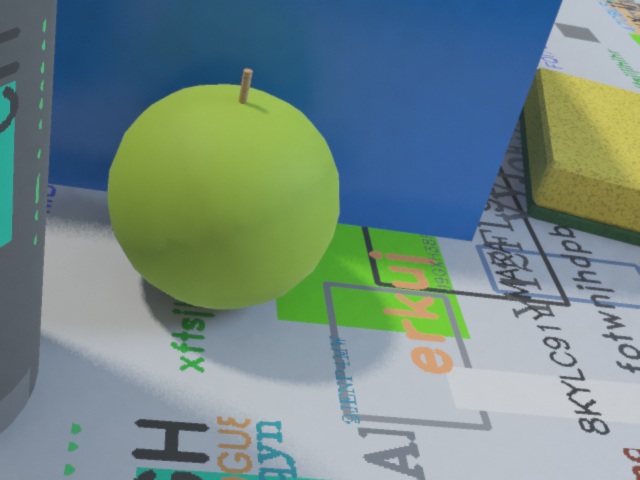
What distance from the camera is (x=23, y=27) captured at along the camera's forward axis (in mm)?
168

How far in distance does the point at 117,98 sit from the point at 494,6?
0.131m

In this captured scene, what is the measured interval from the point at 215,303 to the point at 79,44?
10.1 centimetres

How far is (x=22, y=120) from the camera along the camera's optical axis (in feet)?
0.588

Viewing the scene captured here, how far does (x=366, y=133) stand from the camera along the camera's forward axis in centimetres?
32.4

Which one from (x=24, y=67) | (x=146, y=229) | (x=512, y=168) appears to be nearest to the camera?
(x=24, y=67)

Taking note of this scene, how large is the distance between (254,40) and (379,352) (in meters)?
0.111

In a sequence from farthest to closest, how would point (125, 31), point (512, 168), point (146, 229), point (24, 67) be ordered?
point (512, 168), point (125, 31), point (146, 229), point (24, 67)

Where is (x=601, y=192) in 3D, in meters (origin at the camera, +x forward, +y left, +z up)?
(0.369, -0.115, 0.019)

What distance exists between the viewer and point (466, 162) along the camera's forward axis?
33.4 cm

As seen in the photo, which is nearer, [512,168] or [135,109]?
[135,109]

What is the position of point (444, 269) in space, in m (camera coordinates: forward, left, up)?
(0.335, -0.046, -0.011)

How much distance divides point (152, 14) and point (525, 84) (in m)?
0.131

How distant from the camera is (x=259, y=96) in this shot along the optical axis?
0.271m

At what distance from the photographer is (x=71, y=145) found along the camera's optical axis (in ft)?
1.043

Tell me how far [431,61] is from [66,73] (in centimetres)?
12.4

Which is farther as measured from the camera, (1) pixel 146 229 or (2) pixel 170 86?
(2) pixel 170 86

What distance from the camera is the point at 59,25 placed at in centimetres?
29.2

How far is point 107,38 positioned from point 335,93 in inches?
3.11

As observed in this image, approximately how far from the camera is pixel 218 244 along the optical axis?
0.250m

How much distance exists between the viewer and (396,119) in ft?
1.055

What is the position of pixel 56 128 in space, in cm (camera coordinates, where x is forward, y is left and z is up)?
(31.4, 9.2, 3.9)

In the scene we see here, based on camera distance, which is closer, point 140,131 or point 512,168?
point 140,131
